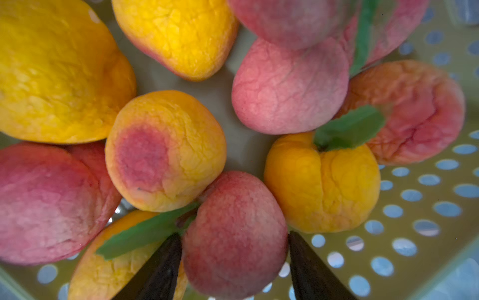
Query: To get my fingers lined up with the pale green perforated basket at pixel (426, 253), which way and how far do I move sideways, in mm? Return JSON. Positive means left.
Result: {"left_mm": -88}
